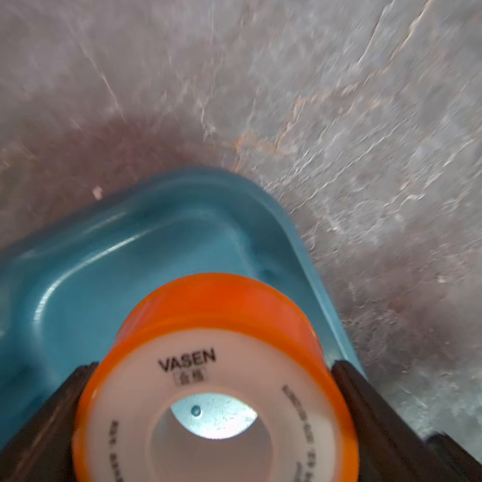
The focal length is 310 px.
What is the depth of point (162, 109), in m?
0.201
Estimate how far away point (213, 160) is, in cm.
20.2
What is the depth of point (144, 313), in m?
0.077
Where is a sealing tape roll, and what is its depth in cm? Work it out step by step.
Position in the image: (213, 334)
Endpoints: (91, 377), (332, 377)
Size in the image = 332 - 91 = 241 px
Physical size ≈ 5.4 cm
Depth = focal length × physical size / size in the image = 310 × 5.4 / 241 = 6.9 cm
